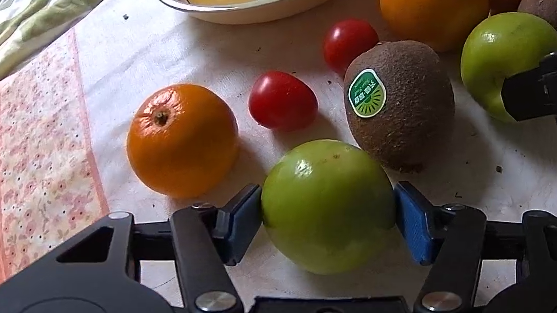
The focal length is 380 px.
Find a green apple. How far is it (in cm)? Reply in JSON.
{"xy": [327, 201], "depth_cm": 12.1}
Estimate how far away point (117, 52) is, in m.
0.272
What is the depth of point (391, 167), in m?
0.167
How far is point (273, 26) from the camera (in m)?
0.250
